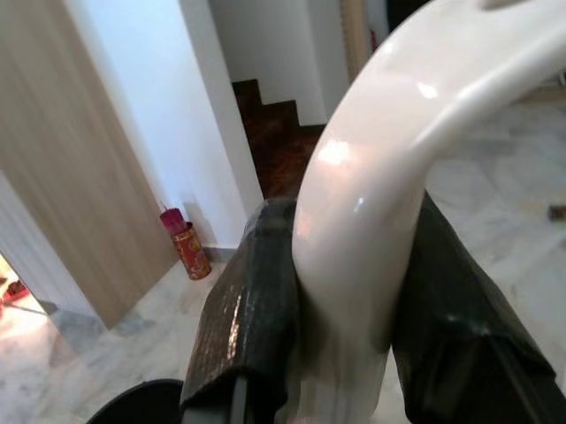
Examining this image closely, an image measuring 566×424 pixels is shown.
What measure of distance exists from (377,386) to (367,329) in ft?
0.094

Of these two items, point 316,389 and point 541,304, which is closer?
point 316,389

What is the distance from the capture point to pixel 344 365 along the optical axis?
7.1 cm

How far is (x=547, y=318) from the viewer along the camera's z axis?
903 millimetres

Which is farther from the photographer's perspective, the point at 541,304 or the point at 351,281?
the point at 541,304

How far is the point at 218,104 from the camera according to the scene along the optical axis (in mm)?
1106

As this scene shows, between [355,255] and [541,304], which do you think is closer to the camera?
[355,255]

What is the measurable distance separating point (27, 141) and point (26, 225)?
249 mm

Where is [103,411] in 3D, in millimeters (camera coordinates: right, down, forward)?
(-350, 405, 690)

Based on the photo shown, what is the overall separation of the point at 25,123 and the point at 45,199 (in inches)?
8.57

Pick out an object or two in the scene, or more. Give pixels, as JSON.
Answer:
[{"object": "broom handle", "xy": [389, 158]}]

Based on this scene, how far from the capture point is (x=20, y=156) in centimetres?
99.2

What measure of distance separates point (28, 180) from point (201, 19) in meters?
0.670

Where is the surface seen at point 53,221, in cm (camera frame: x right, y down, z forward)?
(-69.2, 5.8, 107.3)

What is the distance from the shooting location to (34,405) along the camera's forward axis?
1.046 metres

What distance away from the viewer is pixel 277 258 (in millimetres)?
62

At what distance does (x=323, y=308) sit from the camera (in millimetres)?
63

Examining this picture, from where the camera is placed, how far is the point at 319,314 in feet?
0.209
